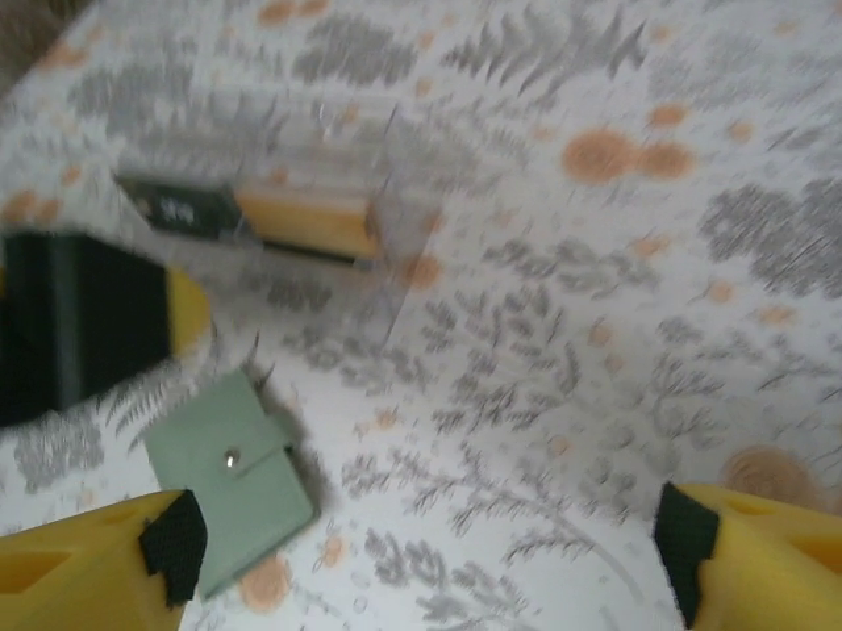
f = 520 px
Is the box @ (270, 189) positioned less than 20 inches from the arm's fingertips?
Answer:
yes
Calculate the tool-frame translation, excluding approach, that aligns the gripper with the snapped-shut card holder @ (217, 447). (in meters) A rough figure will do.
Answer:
left: 0.12; down: 0.12
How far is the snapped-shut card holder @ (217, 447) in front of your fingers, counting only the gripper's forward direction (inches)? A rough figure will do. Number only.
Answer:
7
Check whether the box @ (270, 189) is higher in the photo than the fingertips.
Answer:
yes
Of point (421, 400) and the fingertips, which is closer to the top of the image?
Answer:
point (421, 400)
